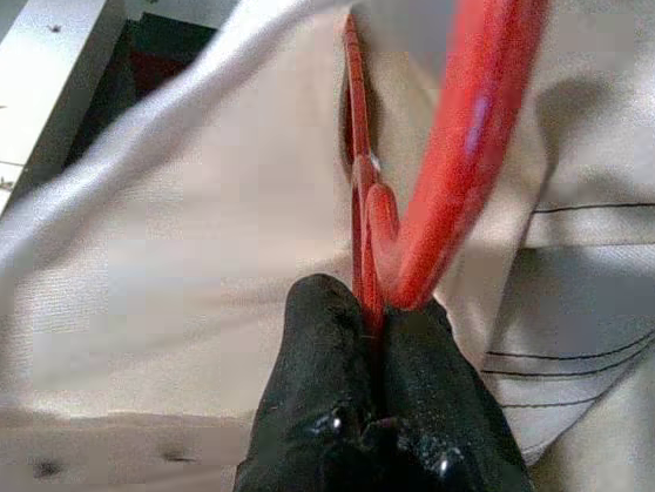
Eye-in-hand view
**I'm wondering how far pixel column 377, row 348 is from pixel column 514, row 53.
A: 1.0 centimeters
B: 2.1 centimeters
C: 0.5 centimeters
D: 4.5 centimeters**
D

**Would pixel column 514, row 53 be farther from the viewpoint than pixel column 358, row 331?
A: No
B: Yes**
A

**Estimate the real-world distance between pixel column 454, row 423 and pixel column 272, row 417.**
2.3 centimeters

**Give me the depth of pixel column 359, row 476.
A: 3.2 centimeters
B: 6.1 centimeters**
B

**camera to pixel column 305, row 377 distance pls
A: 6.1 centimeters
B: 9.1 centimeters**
A

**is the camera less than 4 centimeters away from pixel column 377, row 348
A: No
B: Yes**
A

